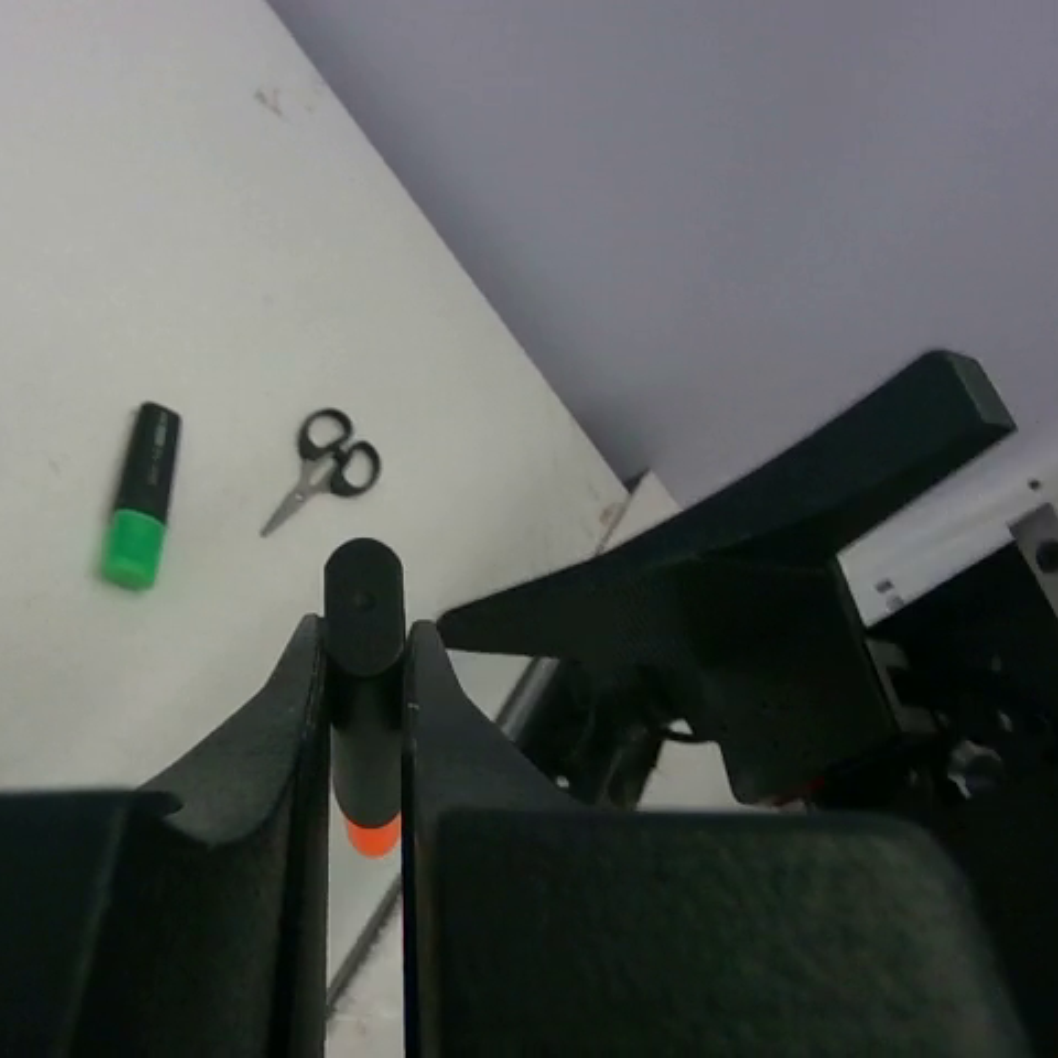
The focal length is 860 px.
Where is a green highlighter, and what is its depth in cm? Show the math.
Pixel: (133, 545)
Edge pixels: (117, 491), (169, 502)
Size in pixels = √((169 - 117)² + (502 - 491)²) = 53 px
True size ≈ 2.5 cm
Distance from the camera = focal length · true size / size in pixels = 860 · 2.5 / 53 = 40.6 cm
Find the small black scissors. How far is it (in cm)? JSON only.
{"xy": [329, 457], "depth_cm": 53.9}
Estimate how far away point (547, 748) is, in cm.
55.4
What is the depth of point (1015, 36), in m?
0.558
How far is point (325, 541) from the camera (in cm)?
50.8
